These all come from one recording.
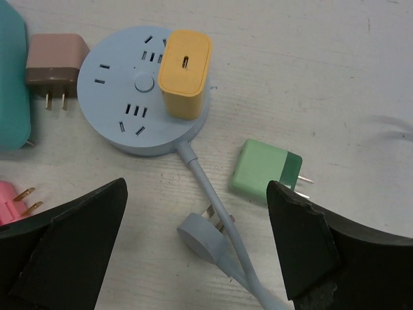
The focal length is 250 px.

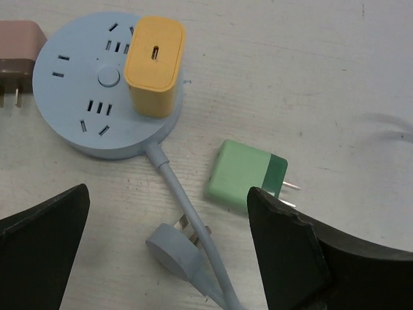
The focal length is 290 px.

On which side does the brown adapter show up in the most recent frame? left
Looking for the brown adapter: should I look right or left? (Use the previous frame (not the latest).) left
